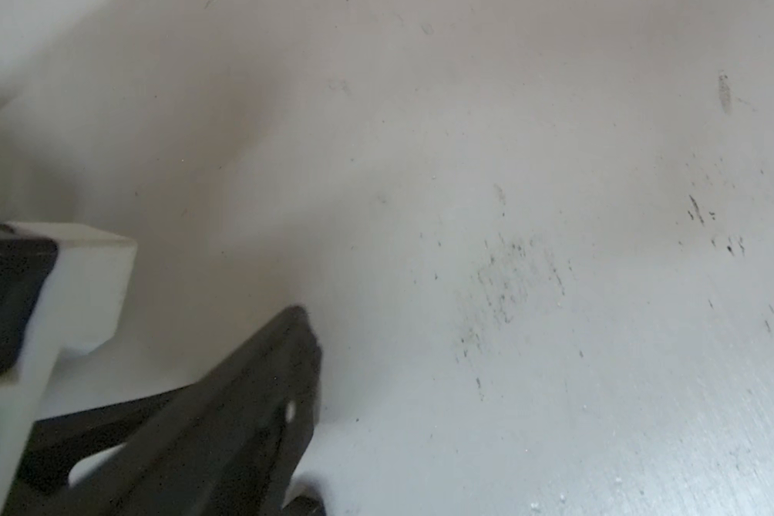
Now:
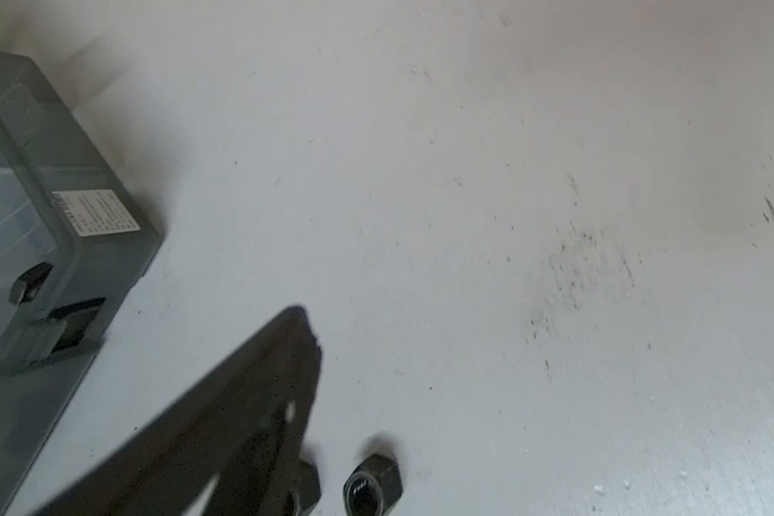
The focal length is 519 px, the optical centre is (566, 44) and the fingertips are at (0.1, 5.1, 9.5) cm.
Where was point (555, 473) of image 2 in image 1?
[489, 495]
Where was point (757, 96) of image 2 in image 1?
[680, 96]
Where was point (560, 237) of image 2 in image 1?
[488, 249]
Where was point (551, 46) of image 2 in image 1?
[475, 54]
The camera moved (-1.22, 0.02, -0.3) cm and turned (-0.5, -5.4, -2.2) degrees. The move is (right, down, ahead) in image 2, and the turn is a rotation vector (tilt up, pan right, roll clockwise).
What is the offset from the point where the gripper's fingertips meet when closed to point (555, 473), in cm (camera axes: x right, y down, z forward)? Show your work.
Match in image 1: (489, 495)
Lens distortion: small
Corrected for the turn = (489, 495) rotated by (0.5, 5.4, 2.2) degrees = (522, 480)
Shift in x = 522 - 555 = -33 px
Pixels from centre = 522 - 566 = -44 px
Depth = (focal length * move right - pixels from centre * move ahead) / shift = (519 * (-1.22) - (-44) * (-0.3)) / (-33) = (-633.18 - 13.2) / (-33) = -646.38 / (-33) = 19.6 cm
Right of the camera ~ -0.5 cm
Down from the camera ~ 15.2 cm
From the fingertips = (right, down, depth) - fingertips = (-0.5, 15.2, 19.6) - (0.1, 5.1, 9.5) = (-0.6, 10.1, 10.1) cm
Between the fingers? no
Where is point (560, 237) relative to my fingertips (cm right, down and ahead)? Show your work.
Match in image 1: (488, 249)
Lens distortion: small
Corrected for the turn = (488, 249) rotated by (0.5, 5.4, 2.2) degrees = (530, 240)
Shift in x = 530 - 560 = -30 px
Pixels from centre = 530 - 566 = -36 px
Depth = (focal length * move right - pixels from centre * move ahead) / shift = (519 * (-1.22) - (-36) * (-0.3)) / (-30) = (-633.18 - 10.8) / (-30) = -643.98 / (-30) = 21.5 cm
Right of the camera ~ -0.3 cm
Down from the camera ~ 7.5 cm
From the fingertips = (right, down, depth) - fingertips = (-0.3, 7.5, 21.5) - (0.1, 5.1, 9.5) = (-0.4, 2.4, 12.0) cm
Between the fingers? no
